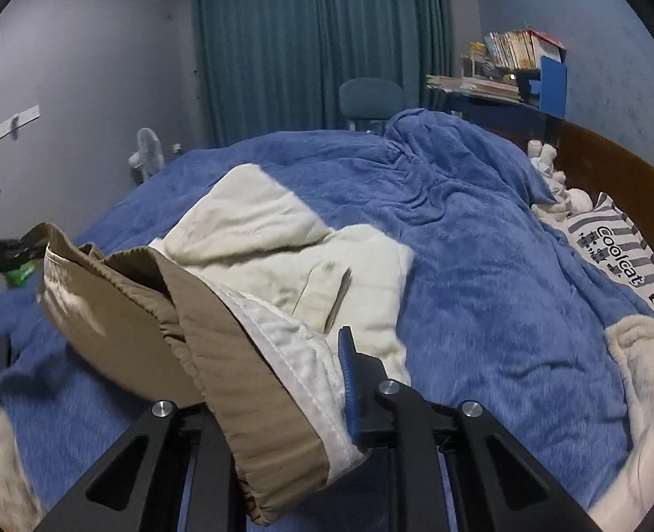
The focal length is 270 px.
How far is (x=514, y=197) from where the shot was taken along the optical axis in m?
0.603

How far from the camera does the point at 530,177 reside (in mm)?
636

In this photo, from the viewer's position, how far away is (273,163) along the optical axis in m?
0.927

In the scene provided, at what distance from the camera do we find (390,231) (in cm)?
59.1

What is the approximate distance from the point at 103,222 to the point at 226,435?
3.398ft

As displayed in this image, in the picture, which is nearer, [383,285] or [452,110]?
[383,285]

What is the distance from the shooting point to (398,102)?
131.7 centimetres

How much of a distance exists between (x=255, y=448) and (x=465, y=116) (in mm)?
1655

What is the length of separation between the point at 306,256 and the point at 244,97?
2.418 m

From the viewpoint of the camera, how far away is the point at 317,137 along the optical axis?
0.967 meters

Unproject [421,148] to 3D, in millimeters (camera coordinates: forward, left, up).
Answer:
(810, -317, 391)

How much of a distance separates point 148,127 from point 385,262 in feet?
7.732

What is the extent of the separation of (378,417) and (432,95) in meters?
2.455

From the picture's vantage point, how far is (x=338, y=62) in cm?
182.3

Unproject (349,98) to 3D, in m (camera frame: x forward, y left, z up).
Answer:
(1.294, -0.131, 0.921)

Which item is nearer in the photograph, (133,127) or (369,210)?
(369,210)

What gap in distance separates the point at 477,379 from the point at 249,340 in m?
0.303

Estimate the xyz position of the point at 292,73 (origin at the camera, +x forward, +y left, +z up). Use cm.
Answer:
(195.1, 29.0, 169.4)

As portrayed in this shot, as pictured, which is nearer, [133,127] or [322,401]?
[322,401]

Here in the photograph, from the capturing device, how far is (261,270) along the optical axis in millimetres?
397

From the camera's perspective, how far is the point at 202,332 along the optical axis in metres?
0.087

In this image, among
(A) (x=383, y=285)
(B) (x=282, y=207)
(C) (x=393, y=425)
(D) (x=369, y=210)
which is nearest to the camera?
(C) (x=393, y=425)

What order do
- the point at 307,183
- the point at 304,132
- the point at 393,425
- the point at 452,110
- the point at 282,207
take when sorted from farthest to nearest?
the point at 452,110 → the point at 304,132 → the point at 307,183 → the point at 282,207 → the point at 393,425
